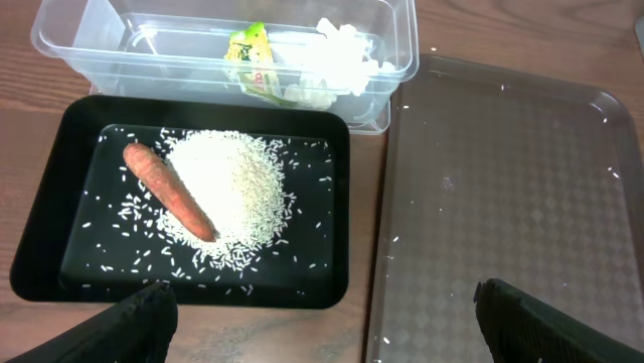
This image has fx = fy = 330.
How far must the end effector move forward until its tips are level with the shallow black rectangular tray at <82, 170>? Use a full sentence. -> Measured along the approach axis, the fingertips are short of the shallow black rectangular tray at <82, 170> by 22.3 cm.
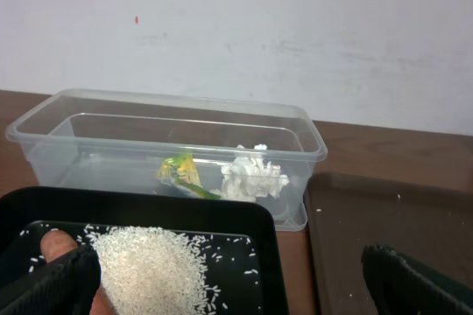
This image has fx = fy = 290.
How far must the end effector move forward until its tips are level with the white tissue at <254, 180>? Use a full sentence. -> Measured along the approach axis, the fingertips are short of the white tissue at <254, 180> by 19.0 cm.
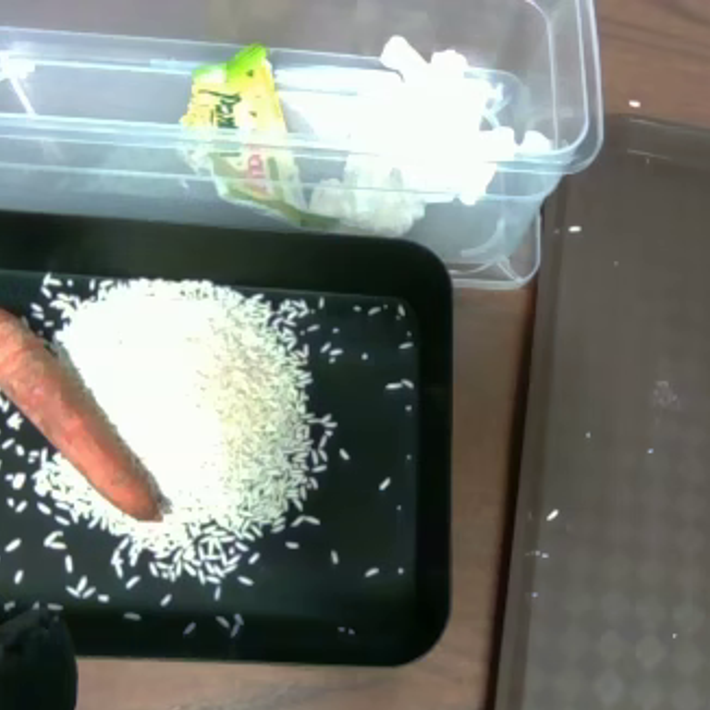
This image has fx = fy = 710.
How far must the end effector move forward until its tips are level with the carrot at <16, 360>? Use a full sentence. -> Measured along the approach axis, the fingertips are short of the carrot at <16, 360> by 21.2 cm.
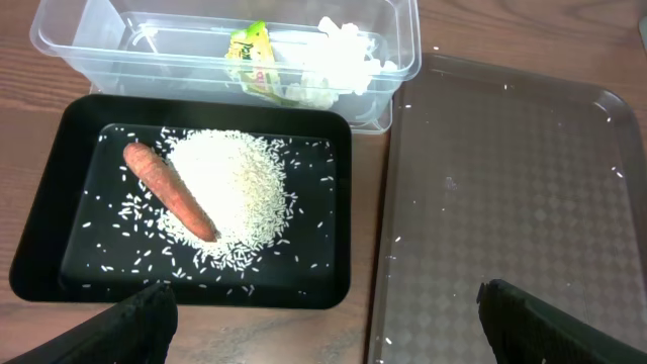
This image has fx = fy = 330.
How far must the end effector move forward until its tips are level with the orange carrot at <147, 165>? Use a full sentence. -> Measured along the approach axis, the fingertips are short of the orange carrot at <147, 165> by 21.3 cm.
